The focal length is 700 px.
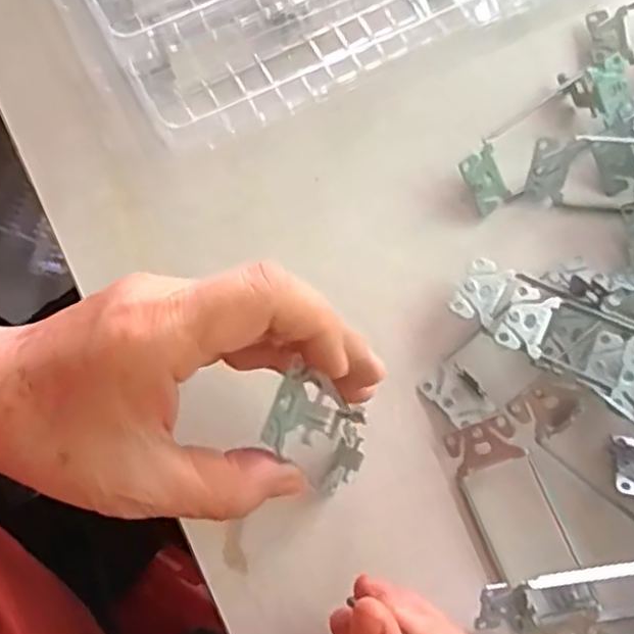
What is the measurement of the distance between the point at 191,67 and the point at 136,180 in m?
0.06

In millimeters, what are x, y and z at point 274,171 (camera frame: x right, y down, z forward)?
(-22, -74, 352)

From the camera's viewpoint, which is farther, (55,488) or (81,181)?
(81,181)

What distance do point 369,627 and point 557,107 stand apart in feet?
0.94

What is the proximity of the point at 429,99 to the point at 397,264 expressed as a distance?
8.5 cm

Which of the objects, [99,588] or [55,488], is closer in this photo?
[55,488]

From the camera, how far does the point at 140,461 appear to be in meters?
0.23

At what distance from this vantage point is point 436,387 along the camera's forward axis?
34.1 cm

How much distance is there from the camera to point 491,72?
35.9cm

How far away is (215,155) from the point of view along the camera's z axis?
34.6 cm

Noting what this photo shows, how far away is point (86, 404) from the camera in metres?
0.22

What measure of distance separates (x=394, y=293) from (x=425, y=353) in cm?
3.4

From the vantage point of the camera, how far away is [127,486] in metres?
0.23

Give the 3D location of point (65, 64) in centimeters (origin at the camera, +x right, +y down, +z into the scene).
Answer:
(-13.0, -13.0, 35.2)

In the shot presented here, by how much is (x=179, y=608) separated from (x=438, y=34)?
454mm

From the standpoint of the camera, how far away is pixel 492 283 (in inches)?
13.52

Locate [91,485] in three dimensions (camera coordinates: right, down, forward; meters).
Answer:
(-0.077, 0.057, 0.232)

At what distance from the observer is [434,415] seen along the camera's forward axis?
34.0 cm

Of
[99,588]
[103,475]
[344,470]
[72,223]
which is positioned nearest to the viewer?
[103,475]

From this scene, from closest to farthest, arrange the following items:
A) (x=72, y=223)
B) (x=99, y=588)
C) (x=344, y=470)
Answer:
(x=344, y=470) < (x=72, y=223) < (x=99, y=588)

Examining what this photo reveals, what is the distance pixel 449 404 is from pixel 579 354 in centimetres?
6.5

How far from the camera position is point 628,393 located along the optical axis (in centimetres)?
31.1

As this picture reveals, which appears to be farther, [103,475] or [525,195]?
[525,195]
